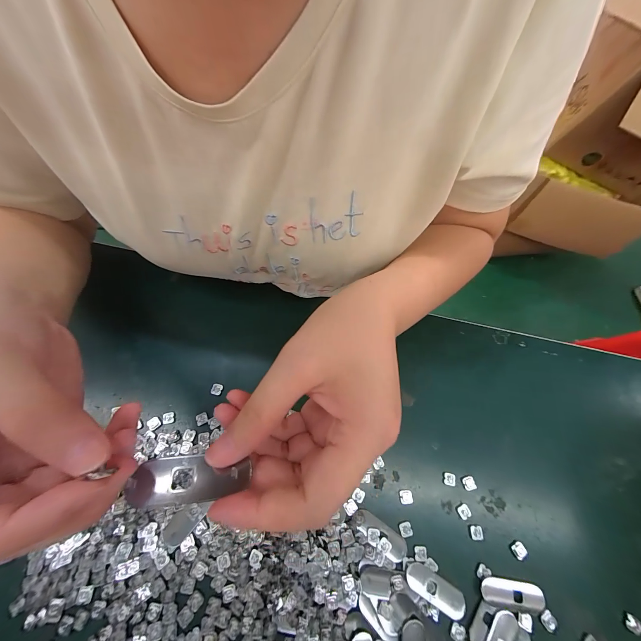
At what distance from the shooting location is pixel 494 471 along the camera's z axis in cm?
25.8

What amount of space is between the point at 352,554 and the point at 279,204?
0.924 feet

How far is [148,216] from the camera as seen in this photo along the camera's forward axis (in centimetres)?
19.7

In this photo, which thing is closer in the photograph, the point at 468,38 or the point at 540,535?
the point at 468,38

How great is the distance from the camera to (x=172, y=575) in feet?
0.698

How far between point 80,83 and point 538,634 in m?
0.480

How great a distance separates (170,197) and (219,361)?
16.6 centimetres

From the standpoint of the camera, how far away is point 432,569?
22.3cm

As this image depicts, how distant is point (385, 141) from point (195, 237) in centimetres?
15.1

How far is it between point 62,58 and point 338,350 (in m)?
0.212

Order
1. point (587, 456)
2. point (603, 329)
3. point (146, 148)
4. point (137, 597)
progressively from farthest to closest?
1. point (603, 329)
2. point (587, 456)
3. point (137, 597)
4. point (146, 148)

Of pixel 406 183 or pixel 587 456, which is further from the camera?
pixel 587 456

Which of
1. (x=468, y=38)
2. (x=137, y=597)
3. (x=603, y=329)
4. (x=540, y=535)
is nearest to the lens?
(x=468, y=38)

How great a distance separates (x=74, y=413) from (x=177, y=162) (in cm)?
15.7

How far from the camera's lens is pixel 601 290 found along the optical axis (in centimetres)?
118.2

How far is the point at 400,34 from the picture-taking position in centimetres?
13.7

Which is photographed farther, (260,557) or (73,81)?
(260,557)

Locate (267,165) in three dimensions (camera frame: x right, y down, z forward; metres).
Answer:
(-0.035, -0.101, 0.177)

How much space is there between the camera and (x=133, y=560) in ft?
0.703

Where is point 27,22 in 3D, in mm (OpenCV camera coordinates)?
(-148, -150, 138)

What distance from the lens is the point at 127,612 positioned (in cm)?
20.2

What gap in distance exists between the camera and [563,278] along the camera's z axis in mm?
1269

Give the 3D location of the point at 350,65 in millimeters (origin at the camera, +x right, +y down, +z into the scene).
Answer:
(16, -134, 144)
